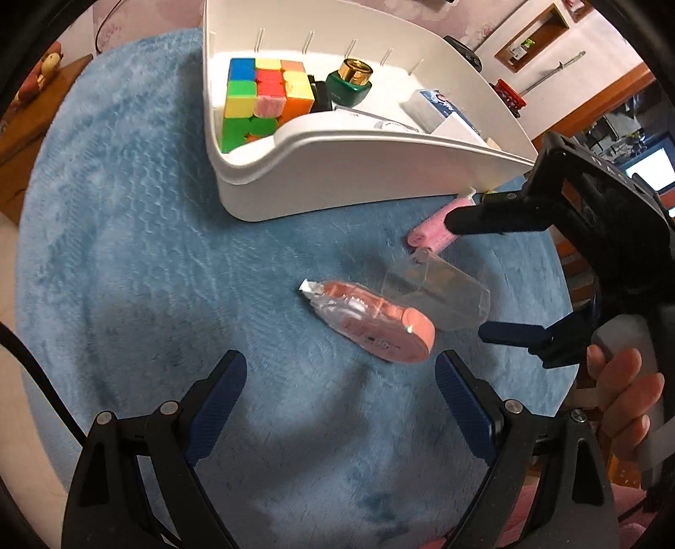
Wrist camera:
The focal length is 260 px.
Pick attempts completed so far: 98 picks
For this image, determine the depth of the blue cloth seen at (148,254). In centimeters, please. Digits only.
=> 12.8
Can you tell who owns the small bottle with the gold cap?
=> No, I can't tell from the photo who owns it.
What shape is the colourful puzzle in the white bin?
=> It is a cube.
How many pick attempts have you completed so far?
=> 98 picks
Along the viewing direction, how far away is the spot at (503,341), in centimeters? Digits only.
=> 17.0
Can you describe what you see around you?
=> I'm looking down at a table covered in blue fabric, with a white bin of small items at the far side and a few pink and clear plastic items lying in front of it. A second black gripper reaches in from the right, held by someone's hand. Behind the table I can see parts of a room, including a lit screen.
